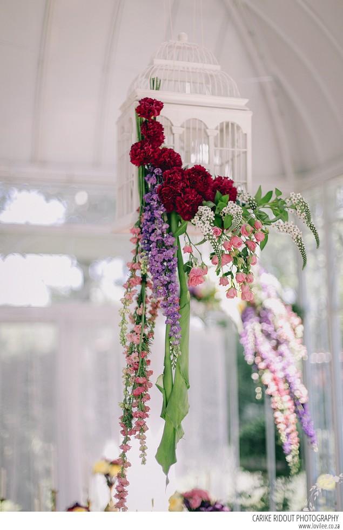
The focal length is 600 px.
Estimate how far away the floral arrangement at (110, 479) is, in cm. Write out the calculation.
Edge pixels: (106, 459), (106, 511)
True span ~ 30.3 cm
Span in pixels = 511 - 459 = 52 px
Distance = focal length * true span / span in pixels = 600 * 30.3 / 52 = 349.6 cm
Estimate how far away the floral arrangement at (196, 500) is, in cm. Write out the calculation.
Edge pixels: (168, 509), (231, 509)
True span ~ 32.9 cm
Span in pixels = 231 - 168 = 63 px
Distance = focal length * true span / span in pixels = 600 * 32.9 / 63 = 313.3 cm
